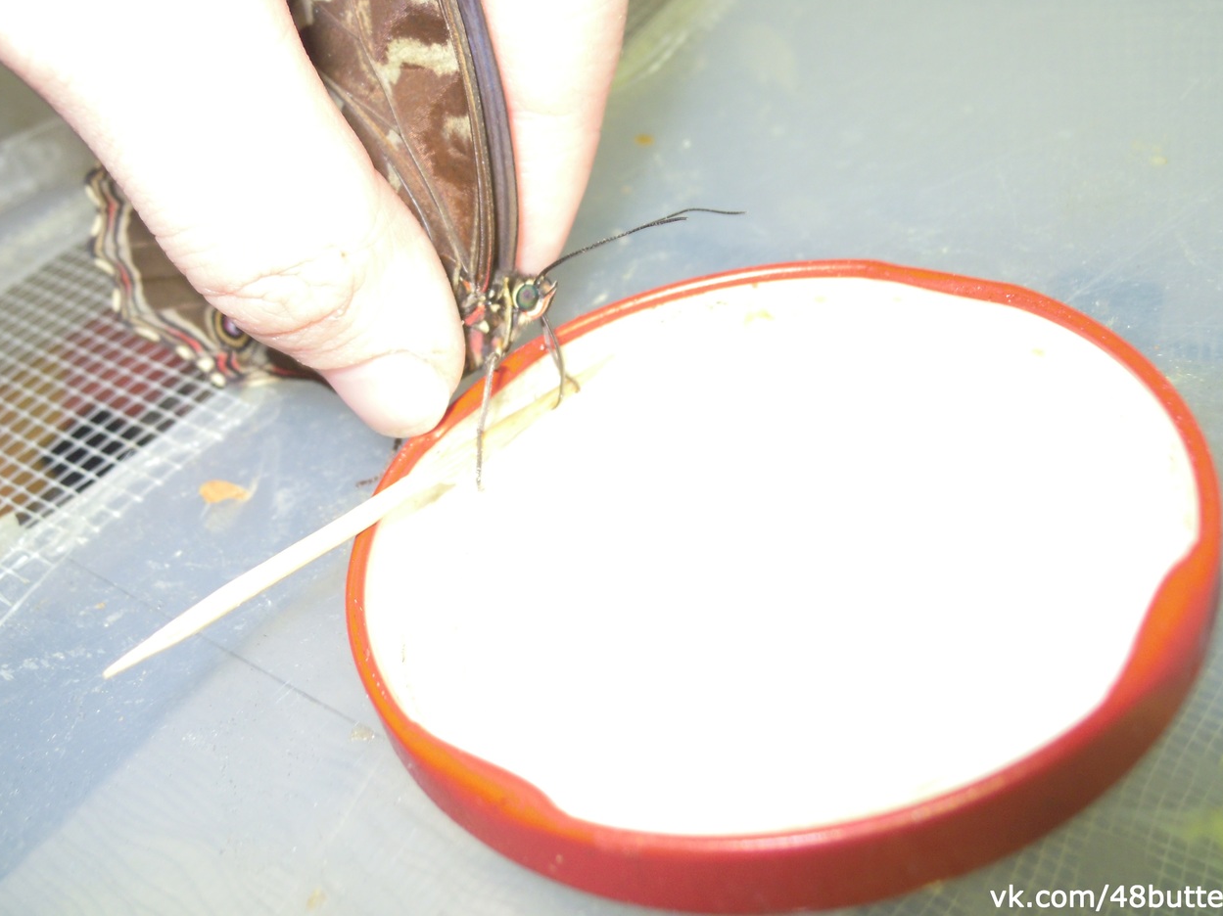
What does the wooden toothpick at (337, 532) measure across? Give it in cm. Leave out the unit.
0.2
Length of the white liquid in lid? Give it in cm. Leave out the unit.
7.1
